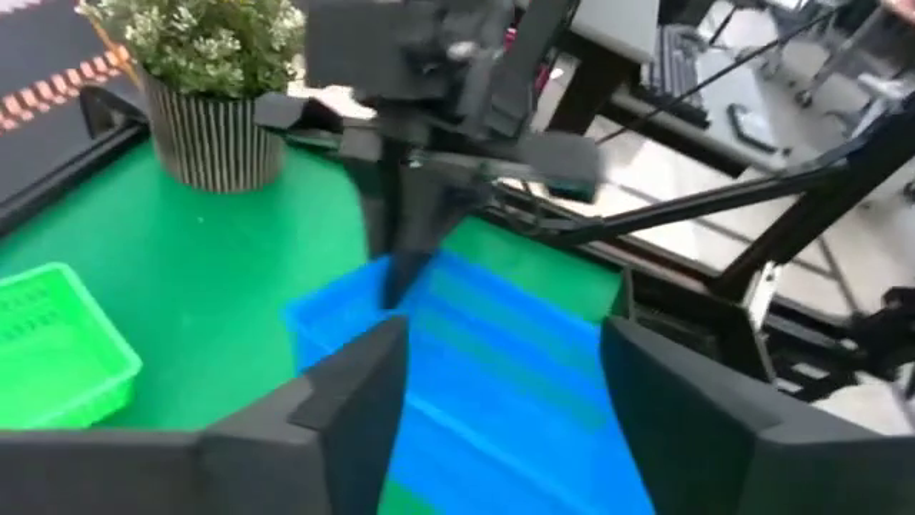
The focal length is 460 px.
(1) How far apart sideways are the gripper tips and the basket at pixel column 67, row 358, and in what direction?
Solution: 30.4 centimetres to the left.
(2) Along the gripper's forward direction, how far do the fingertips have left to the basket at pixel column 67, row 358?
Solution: Approx. 19.8 centimetres.
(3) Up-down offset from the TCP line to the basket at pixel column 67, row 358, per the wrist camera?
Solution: 12.9 centimetres down.
